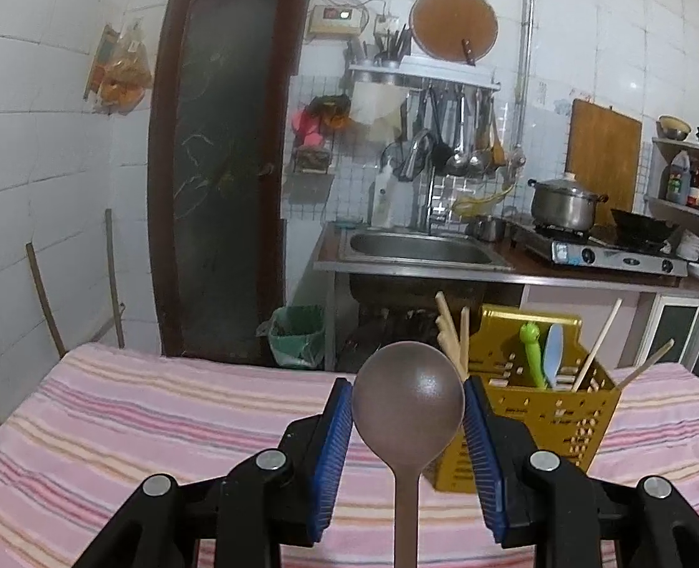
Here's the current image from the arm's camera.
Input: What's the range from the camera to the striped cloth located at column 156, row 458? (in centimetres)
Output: 32.9 centimetres
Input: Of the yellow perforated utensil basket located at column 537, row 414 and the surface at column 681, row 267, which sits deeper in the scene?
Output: the surface at column 681, row 267
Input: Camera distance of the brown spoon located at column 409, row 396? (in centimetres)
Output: 10.5 centimetres
